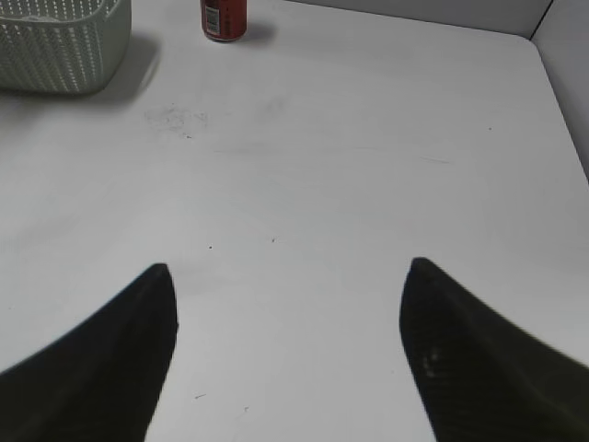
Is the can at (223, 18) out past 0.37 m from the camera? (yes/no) yes
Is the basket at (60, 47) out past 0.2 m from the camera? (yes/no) yes
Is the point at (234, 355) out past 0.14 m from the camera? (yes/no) yes
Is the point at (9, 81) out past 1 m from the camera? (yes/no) no
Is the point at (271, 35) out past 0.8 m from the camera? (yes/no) no
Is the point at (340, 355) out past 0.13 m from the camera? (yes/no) yes
